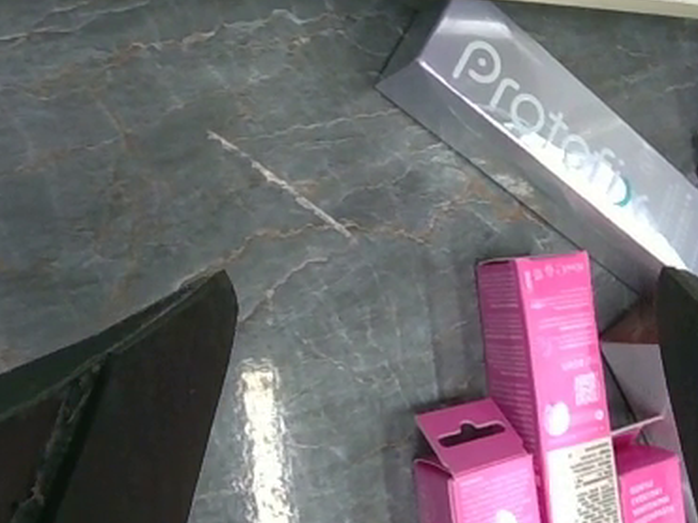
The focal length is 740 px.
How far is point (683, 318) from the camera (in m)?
0.13
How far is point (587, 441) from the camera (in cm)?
28.9
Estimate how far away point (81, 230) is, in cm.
23.3
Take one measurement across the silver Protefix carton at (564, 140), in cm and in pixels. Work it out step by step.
True span ≈ 5.3 cm
Edges: (519, 199), (597, 99)
Span in the image = √((597 - 519)² + (199 - 99)²) = 127 px
